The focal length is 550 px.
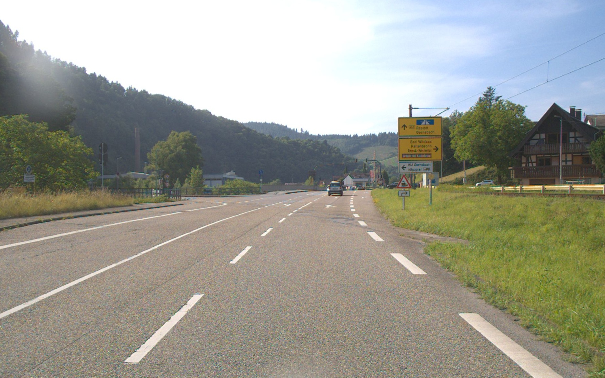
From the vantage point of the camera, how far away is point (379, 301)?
6.98 m

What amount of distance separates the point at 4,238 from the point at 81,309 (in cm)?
847

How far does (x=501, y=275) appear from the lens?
8.05m

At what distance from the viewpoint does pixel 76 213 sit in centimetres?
2341

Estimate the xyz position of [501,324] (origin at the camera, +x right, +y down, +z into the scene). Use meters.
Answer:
(2.15, 1.40, 5.87)

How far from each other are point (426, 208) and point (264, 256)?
44.6 ft

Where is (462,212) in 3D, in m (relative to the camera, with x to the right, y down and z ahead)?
(6.17, 0.86, 21.00)

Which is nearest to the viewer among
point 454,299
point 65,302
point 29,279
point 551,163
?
point 65,302

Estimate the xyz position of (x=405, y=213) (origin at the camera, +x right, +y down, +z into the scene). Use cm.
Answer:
(404, 91, 2129)

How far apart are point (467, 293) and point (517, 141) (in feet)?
239

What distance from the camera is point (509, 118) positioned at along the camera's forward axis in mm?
75661

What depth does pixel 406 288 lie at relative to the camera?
7.87 meters

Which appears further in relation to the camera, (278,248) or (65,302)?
(278,248)

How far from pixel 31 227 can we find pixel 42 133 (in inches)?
1131

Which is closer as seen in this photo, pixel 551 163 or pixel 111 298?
pixel 111 298

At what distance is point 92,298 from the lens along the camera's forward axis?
686 centimetres

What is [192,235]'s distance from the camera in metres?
14.8

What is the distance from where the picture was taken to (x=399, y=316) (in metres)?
6.15

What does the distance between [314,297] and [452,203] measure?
59.0 feet

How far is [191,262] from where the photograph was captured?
10102 millimetres

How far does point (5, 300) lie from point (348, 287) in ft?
14.5

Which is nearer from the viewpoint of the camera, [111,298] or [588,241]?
[111,298]

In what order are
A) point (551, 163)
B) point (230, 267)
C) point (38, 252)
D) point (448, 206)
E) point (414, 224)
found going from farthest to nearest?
point (551, 163), point (448, 206), point (414, 224), point (38, 252), point (230, 267)
